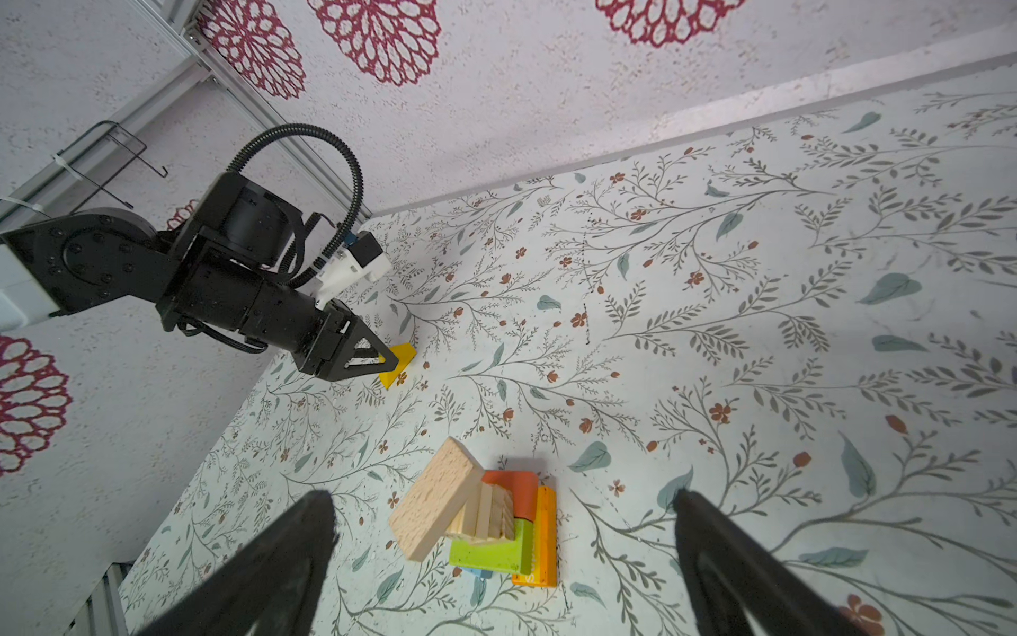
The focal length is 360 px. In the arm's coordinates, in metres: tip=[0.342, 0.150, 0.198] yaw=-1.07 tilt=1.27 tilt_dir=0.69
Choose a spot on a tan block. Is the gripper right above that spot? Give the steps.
Tan block: pixel (435, 504)
Where the gripper would land: (663, 593)
Gap right in the picture: about -0.094 m
Gap up in the picture: about 0.035 m
Picture right, in the arm's axes = (cos(yaw), sin(yaw)) = (cos(-1.07), sin(-1.07)) = (0.480, -0.877)
Picture up, in the arm's axes = (-sin(yaw), cos(yaw)) = (0.877, 0.480)
Move = gap right * picture right + gap up * picture up = -0.094 * (0.480, -0.877) + 0.035 * (0.877, 0.480) = (-0.014, 0.099) m
Goal = tip + move = (0.342, 0.150) + (-0.014, 0.099) = (0.328, 0.249) m
Length of the move = sqrt((-0.014)^2 + 0.099^2) = 0.100 m
Lined up (within 0.02 m)? 0.100 >= 0.02, so no
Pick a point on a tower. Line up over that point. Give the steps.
Tower: pixel (483, 517)
Where the gripper would land: (663, 593)
Gap right in the picture: about -0.083 m
Gap up in the picture: about 0.035 m
Picture right, in the arm's axes = (cos(yaw), sin(yaw)) = (cos(-1.07), sin(-1.07)) = (0.480, -0.877)
Picture up, in the arm's axes = (-sin(yaw), cos(yaw)) = (0.877, 0.480)
Move = gap right * picture right + gap up * picture up = -0.083 * (0.480, -0.877) + 0.035 * (0.877, 0.480) = (-0.009, 0.090) m
Goal = tip + move = (0.342, 0.150) + (-0.009, 0.090) = (0.333, 0.240) m
Length of the move = sqrt((-0.009)^2 + 0.090^2) = 0.090 m
Lined up already (within 0.02 m)? 0.090 >= 0.02, so no
